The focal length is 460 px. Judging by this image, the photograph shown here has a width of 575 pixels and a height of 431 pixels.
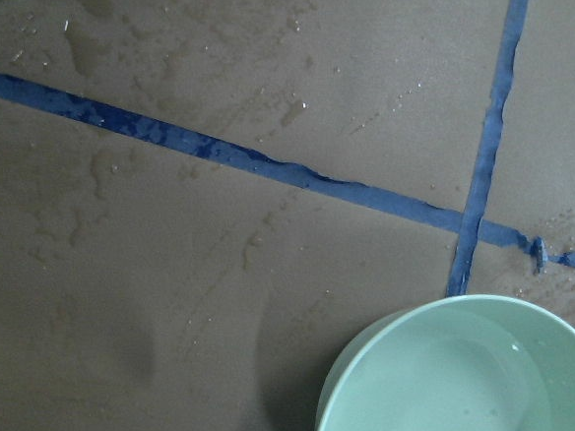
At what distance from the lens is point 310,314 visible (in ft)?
0.65

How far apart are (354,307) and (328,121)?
0.08m

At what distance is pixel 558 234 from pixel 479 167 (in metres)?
0.05

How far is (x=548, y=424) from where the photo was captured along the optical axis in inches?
7.65

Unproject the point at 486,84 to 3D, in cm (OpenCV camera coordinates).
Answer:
(9.4, -6.2, 21.8)

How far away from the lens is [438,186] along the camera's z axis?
0.21 m

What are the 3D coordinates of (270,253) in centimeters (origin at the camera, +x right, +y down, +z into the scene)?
(-0.7, 1.6, 19.6)

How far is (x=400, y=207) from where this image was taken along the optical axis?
0.679 ft

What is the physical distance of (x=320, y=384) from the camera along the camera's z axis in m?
0.20

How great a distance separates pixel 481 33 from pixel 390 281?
12.6cm

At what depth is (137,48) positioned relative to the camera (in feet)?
0.63

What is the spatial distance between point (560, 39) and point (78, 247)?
244mm

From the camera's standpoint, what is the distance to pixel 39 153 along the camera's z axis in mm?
184

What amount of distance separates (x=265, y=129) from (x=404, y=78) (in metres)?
0.07

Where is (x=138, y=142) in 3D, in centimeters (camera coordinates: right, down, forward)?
(-6.2, -3.0, 19.0)

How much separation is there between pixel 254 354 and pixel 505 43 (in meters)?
0.19

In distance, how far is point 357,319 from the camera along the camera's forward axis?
20.1 centimetres

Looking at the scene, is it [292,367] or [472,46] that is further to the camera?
[472,46]

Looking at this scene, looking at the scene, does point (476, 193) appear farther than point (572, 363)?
Yes

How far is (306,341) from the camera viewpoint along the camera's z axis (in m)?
0.20

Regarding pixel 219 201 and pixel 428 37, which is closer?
pixel 219 201
